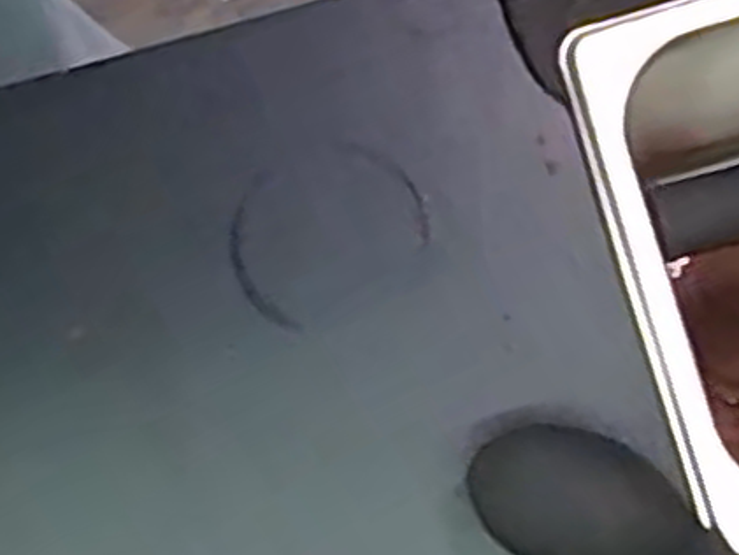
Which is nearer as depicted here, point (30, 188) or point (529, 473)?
point (529, 473)

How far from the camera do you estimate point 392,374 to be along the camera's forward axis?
0.368 meters

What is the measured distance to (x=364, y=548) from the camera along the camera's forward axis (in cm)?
35.7

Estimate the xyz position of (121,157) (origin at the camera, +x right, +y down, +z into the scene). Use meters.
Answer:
(-0.079, -0.039, 0.384)

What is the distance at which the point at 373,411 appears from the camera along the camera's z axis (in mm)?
367

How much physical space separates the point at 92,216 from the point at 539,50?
0.153 meters

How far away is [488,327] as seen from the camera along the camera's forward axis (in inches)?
14.48

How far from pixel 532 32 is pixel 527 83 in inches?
0.65

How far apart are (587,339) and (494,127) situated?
0.074m

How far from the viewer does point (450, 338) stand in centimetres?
36.8

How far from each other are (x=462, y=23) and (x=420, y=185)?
0.056m

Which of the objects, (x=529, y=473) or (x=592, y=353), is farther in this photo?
(x=592, y=353)

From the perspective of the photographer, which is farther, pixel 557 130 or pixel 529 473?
pixel 557 130

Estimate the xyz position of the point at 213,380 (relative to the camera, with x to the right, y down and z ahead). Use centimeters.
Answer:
(-4.8, 3.2, 37.4)

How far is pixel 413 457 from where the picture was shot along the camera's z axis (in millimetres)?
362

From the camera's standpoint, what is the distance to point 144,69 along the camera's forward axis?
1.259ft

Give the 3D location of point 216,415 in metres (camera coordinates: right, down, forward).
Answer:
(-0.047, 0.043, 0.372)

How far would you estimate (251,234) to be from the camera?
0.378 metres

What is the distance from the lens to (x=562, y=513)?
1.067ft

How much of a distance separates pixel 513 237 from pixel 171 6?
1129mm

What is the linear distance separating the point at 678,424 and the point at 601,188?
0.077 meters
